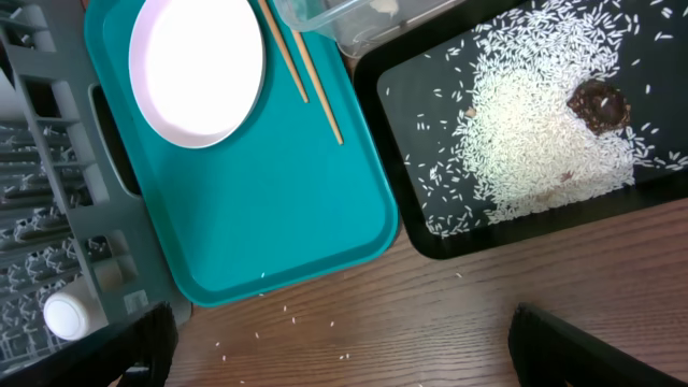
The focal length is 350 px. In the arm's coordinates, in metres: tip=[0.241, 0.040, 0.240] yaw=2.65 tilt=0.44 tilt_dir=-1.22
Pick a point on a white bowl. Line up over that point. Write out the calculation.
White bowl: at (197, 49)
Where the gripper would land: (431, 195)
Error right in the picture: about -0.262 m
Error up in the picture: about 0.151 m
Picture right, in the arm's axes = (cos(yaw), sin(yaw)) = (cos(2.65), sin(2.65)) = (-0.882, 0.472)
Picture up, in the arm's axes = (-sin(yaw), cos(yaw)) = (-0.472, -0.882)
Move = error right * picture right + error up * picture up = -0.262 * (-0.882, 0.472) + 0.151 * (-0.472, -0.882) = (0.160, -0.257) m
Goal = tip + move = (0.241, 0.040) + (0.160, -0.257) = (0.401, -0.217) m
Distance to move = sqrt(0.160^2 + (-0.257)^2) = 0.303 m
Lined up already (within 0.02 m)? 0.303 >= 0.02, so no
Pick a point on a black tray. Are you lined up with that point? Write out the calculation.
Black tray: at (660, 187)
Where the gripper would land: (431, 195)
Error right in the picture: about 0.167 m
Error up in the picture: about 0.017 m
Picture right, in the arm's axes = (cos(yaw), sin(yaw)) = (cos(2.65), sin(2.65)) = (-0.882, 0.472)
Picture up, in the arm's axes = (-sin(yaw), cos(yaw)) = (-0.472, -0.882)
Move = error right * picture right + error up * picture up = 0.167 * (-0.882, 0.472) + 0.017 * (-0.472, -0.882) = (-0.155, 0.064) m
Goal = tip + move = (0.241, 0.040) + (-0.155, 0.064) = (0.086, 0.104) m
Distance to move = sqrt((-0.155)^2 + 0.064^2) = 0.168 m
Lined up (within 0.02 m)? 0.168 >= 0.02, so no
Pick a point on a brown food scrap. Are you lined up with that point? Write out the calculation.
Brown food scrap: at (598, 105)
Where the gripper would land: (431, 195)
Error right in the picture: about 0.123 m
Error up in the picture: about 0.077 m
Picture right, in the arm's axes = (cos(yaw), sin(yaw)) = (cos(2.65), sin(2.65)) = (-0.882, 0.472)
Picture up, in the arm's axes = (-sin(yaw), cos(yaw)) = (-0.472, -0.882)
Move = error right * picture right + error up * picture up = 0.123 * (-0.882, 0.472) + 0.077 * (-0.472, -0.882) = (-0.145, -0.010) m
Goal = tip + move = (0.241, 0.040) + (-0.145, -0.010) = (0.096, 0.030) m
Distance to move = sqrt((-0.145)^2 + (-0.010)^2) = 0.145 m
Lined up (within 0.02 m)? 0.145 >= 0.02, so no
